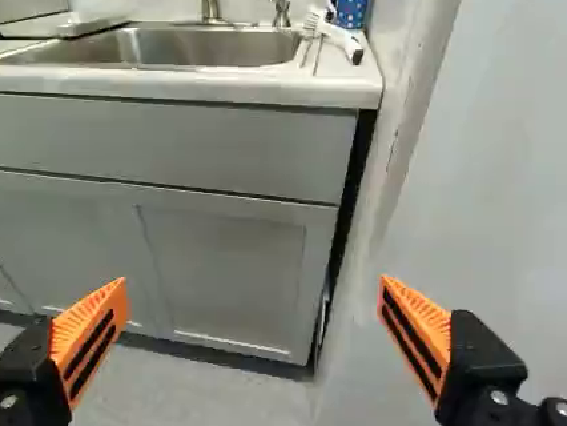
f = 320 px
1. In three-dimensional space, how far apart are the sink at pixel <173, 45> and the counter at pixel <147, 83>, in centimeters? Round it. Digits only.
49
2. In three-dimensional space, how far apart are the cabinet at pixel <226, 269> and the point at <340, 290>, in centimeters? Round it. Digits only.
25
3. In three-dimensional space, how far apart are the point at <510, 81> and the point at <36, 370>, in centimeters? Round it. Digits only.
37
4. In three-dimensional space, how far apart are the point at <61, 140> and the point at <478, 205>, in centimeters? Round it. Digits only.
64
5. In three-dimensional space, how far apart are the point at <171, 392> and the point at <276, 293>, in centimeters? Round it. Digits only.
45
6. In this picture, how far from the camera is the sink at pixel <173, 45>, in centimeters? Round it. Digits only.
88
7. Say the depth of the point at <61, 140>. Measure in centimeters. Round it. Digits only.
54
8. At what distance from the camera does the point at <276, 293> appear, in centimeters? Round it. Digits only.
72
